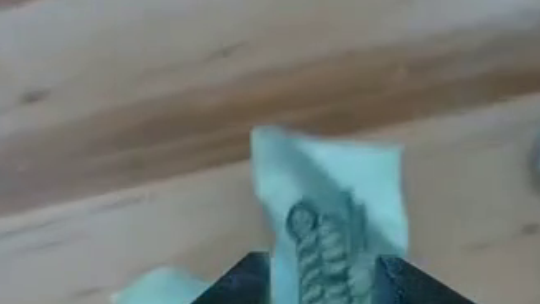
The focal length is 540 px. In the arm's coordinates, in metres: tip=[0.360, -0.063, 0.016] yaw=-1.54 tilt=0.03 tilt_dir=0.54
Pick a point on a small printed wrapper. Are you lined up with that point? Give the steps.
Small printed wrapper: pixel (329, 276)
Where the gripper would land: (326, 263)
Error right in the picture ≈ 0.001 m
Error up in the picture ≈ -0.003 m
Picture right, in the arm's axes = (cos(yaw), sin(yaw)) = (cos(-1.54), sin(-1.54)) = (0.031, -1.000)
Picture up, in the arm's axes = (-sin(yaw), cos(yaw)) = (1.000, 0.031)
Move = error right × picture right + error up × picture up = 0.001 × (0.031, -1.000) + (-0.003) × (1.000, 0.031) = (-0.003, -0.001) m
Goal = tip + move = (0.360, -0.063) + (-0.003, -0.001) = (0.357, -0.064) m
Length of the move = √((-0.003)² + (-0.001)²) = 0.003 m
Lined up (within 0.02 m)? 0.003 < 0.02, so yes
